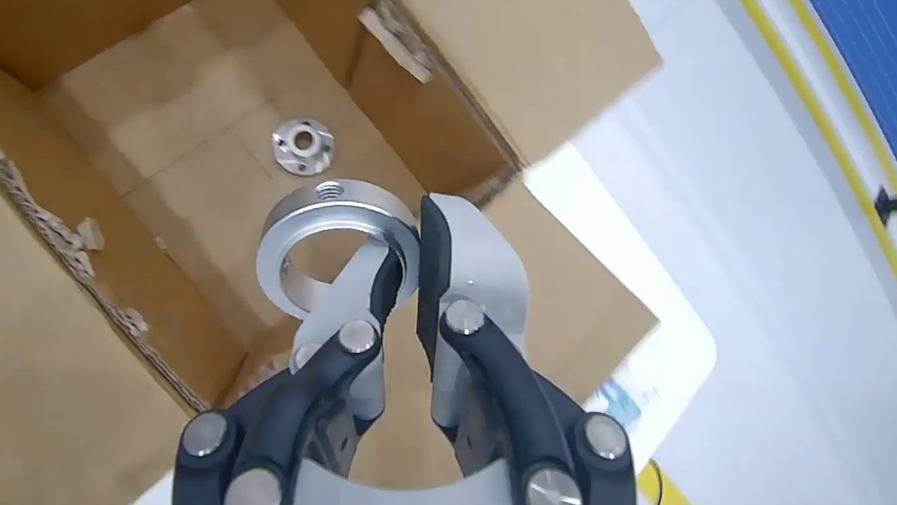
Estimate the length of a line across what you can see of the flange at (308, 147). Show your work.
True size ≈ 5.5 cm
Edge pixels: (272, 150), (335, 145)
Size in the image = √((335 - 272)² + (150 - 145)²) = 63 px
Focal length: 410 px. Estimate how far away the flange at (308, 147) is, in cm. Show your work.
Distance = focal length · true size / size in the image = 410 · 5.5 / 63 = 35.8 cm
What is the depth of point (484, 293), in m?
0.094
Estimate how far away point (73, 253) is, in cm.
19.8
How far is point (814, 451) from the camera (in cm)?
139.9
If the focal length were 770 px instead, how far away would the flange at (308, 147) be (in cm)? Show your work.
Distance = focal length · true size / size in the image = 770 · 5.5 / 63 = 67.2 cm
